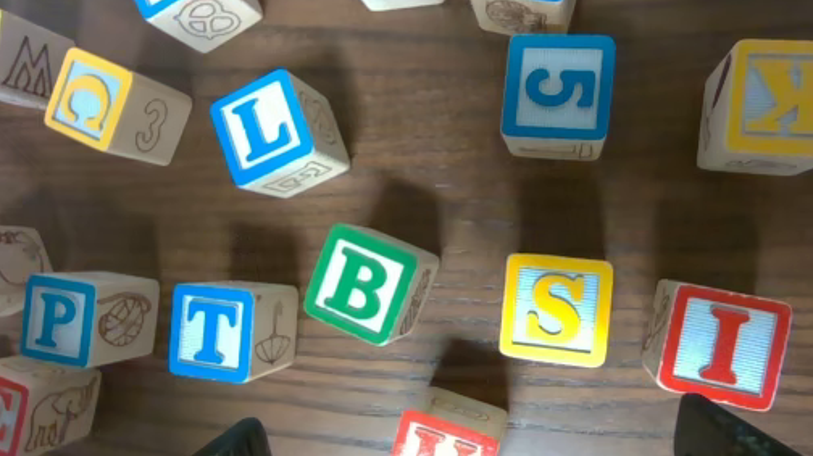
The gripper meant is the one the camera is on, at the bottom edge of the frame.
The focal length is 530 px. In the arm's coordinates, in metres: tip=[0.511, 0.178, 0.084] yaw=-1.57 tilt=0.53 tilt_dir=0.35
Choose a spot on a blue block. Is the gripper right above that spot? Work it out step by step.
Blue block: pixel (212, 308)
Spot straight below the gripper: (507, 376)
Error right in the picture ≈ -0.093 m
Error up in the picture ≈ 0.023 m
Picture right, in the arm's axes = (cos(yaw), sin(yaw)) = (cos(-1.57), sin(-1.57)) = (0.001, -1.000)
Picture up, in the arm's axes = (-sin(yaw), cos(yaw)) = (1.000, 0.001)
Move = error right × picture right + error up × picture up = -0.093 × (0.001, -1.000) + 0.023 × (1.000, 0.001) = (0.023, 0.093) m
New position = tip + move = (0.511, 0.178) + (0.023, 0.093) = (0.534, 0.271) m
Distance to move = √(0.023² + 0.093²) = 0.096 m
Lined up (within 0.02 m)? 0.096 ≥ 0.02, so no
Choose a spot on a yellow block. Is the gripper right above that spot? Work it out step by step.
Yellow block: pixel (555, 313)
Spot straight below the gripper: (507, 376)
Error right in the picture ≈ 0.017 m
Error up in the picture ≈ 0.024 m
Picture right, in the arm's axes = (cos(yaw), sin(yaw)) = (cos(-1.57), sin(-1.57)) = (0.001, -1.000)
Picture up, in the arm's axes = (-sin(yaw), cos(yaw)) = (1.000, 0.001)
Move = error right × picture right + error up × picture up = 0.017 × (0.001, -1.000) + 0.024 × (1.000, 0.001) = (0.024, -0.017) m
New position = tip + move = (0.511, 0.178) + (0.024, -0.017) = (0.535, 0.161) m
Distance to move = √(0.024² + (-0.017)²) = 0.029 m
Lined up (within 0.02 m)? 0.029 ≥ 0.02, so no
